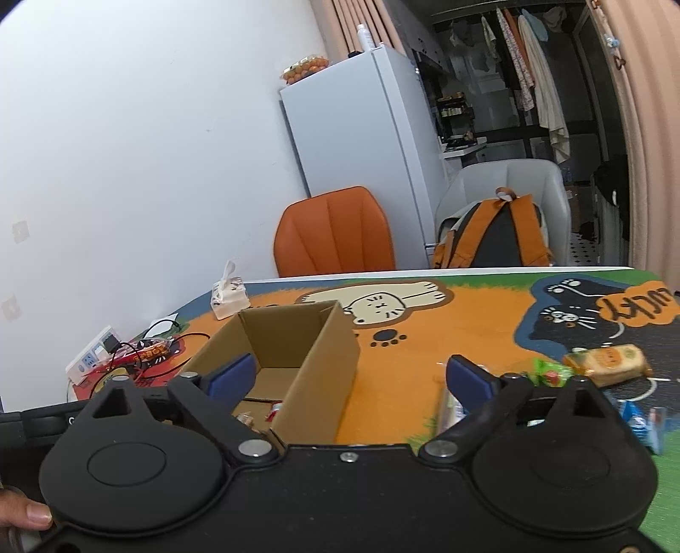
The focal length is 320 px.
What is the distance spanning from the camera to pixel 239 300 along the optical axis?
0.71 m

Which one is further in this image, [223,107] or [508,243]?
[223,107]

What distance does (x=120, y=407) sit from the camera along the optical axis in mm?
71

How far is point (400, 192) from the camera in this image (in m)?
1.21

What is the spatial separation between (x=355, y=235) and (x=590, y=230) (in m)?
2.25

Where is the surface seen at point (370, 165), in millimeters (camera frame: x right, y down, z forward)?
(91, -460, 1221)

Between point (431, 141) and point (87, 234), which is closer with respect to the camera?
point (87, 234)

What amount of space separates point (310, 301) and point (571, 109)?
317.2 centimetres

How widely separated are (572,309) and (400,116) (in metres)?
0.97

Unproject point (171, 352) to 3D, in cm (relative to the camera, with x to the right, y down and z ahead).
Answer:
(-38.6, 15.8, 61.1)

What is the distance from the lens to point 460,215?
94.6 centimetres

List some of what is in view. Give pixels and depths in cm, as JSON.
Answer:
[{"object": "table mat", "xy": [446, 332], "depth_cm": 42.9}]

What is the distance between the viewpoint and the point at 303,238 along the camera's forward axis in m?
1.29

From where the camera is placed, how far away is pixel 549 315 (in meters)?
0.38

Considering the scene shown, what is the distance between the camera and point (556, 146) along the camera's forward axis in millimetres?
1974

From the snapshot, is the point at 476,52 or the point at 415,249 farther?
the point at 476,52

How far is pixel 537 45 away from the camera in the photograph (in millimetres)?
1590

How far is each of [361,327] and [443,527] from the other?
47.5 centimetres
